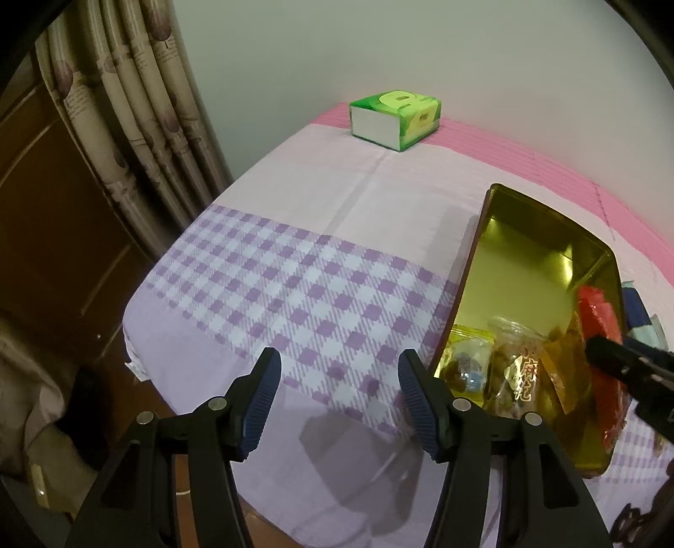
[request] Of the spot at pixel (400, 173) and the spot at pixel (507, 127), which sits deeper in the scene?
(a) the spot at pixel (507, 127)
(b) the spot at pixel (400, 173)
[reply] a
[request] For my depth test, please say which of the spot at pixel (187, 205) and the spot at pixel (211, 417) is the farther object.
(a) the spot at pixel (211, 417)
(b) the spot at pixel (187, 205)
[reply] b
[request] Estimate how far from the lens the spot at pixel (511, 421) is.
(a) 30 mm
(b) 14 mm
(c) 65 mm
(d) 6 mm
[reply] c
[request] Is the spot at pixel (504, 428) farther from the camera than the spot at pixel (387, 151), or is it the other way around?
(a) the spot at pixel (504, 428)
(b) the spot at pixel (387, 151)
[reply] b
